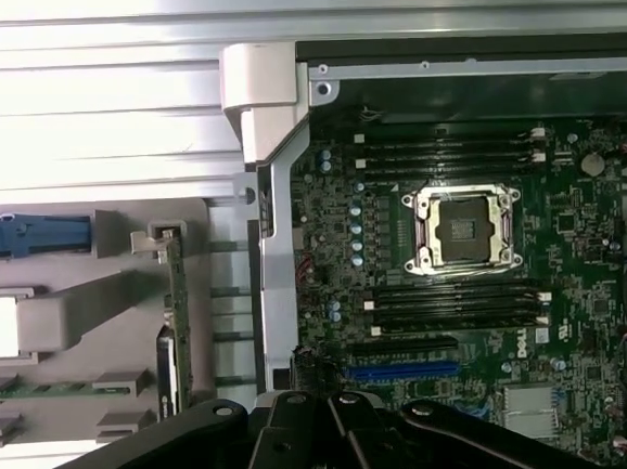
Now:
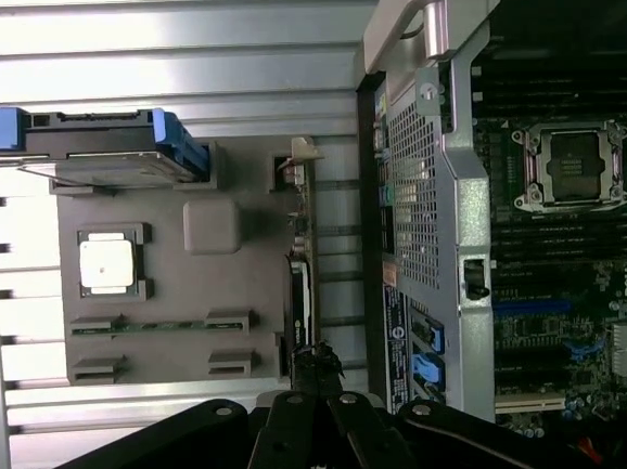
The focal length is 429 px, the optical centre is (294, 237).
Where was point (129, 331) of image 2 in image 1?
[18, 396]
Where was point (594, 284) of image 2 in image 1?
[487, 346]
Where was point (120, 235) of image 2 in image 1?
[12, 299]
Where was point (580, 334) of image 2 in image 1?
[473, 395]
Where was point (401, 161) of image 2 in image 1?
hidden
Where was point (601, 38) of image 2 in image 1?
[479, 108]
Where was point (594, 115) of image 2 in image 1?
[485, 178]
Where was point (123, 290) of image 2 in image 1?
[14, 354]
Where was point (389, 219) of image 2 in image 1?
hidden
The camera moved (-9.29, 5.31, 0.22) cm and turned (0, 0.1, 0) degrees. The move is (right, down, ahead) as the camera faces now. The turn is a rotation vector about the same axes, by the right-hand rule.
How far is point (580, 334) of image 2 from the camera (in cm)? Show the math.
In image 1: (473, 395)
Lens distortion: small
Without the rotation = (473, 395) rotated by (0, -0.1, 0) degrees = (472, 395)
Disparity in x = 472 - 580 = -108 px
Pixels from centre = 472 - 294 = 178 px
Depth = (focal length * move right - pixels from centre * move ahead) / disparity = (429 * (-9.29) - 178 * 0.22) / (-108) = (-3985.41 - 39.16) / (-108) = -4024.57 / (-108) = 37.3 cm
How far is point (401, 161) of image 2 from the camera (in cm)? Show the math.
In image 1: hidden, so can't triangulate
Depth: about 29.1 cm
